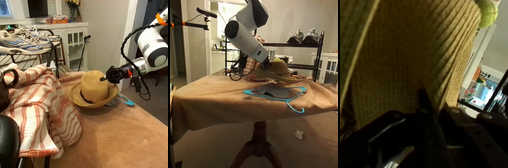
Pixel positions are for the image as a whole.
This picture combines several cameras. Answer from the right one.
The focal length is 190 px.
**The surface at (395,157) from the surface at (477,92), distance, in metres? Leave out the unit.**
2.415

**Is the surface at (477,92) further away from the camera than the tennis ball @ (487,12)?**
Yep.

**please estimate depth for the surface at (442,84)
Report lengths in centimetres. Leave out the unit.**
13.0

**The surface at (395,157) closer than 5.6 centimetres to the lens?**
Nope.

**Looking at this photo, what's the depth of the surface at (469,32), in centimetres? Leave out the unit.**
13.2

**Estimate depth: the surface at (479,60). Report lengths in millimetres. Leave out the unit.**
2343

